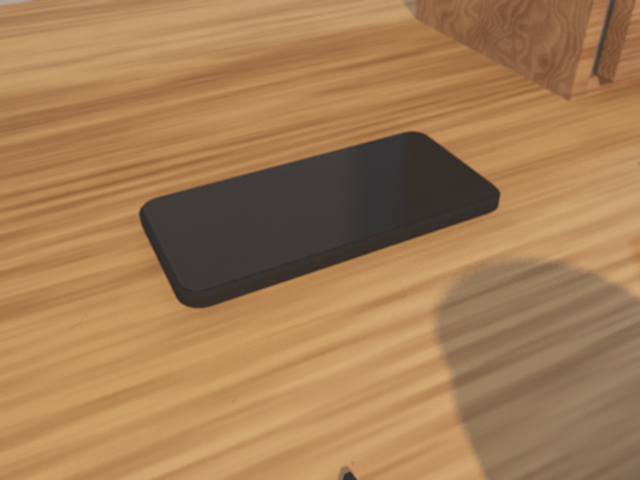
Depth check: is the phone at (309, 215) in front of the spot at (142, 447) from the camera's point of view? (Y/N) N.
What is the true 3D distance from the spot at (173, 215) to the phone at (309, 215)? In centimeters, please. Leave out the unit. 5.5
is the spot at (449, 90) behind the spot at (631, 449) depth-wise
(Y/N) Y.
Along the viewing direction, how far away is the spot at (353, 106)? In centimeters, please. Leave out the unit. 35.7
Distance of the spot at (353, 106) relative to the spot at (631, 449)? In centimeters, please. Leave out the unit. 23.0
